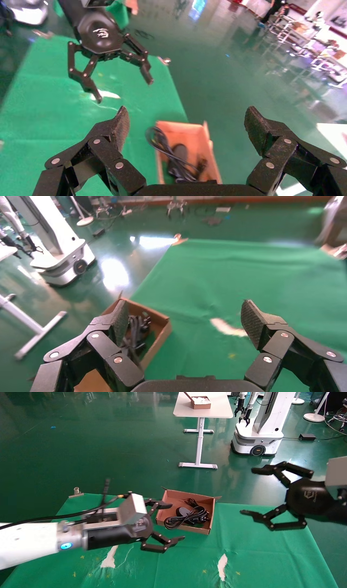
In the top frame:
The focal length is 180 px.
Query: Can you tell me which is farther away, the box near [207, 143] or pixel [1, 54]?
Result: Pixel [1, 54]
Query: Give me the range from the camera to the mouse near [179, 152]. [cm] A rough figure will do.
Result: ~58 cm
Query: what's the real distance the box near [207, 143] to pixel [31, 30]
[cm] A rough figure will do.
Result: ~188 cm
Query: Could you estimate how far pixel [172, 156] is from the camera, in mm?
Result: ~559 mm
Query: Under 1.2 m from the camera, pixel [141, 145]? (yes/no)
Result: Yes
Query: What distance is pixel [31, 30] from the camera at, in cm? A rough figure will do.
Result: ~160 cm
